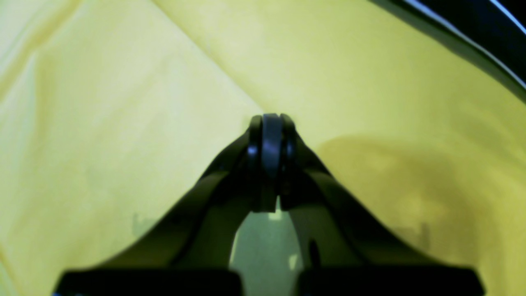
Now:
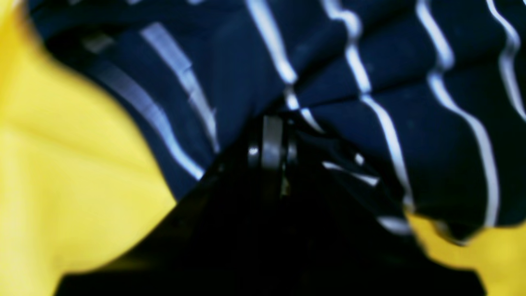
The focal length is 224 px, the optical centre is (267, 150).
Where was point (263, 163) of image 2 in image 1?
moved
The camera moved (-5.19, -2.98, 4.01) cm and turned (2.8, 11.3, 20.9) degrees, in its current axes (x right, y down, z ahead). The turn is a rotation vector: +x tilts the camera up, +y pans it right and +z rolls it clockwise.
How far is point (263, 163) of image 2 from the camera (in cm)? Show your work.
Match in image 1: it moved, so can't triangulate
Depth by eye ~ 9.8 cm
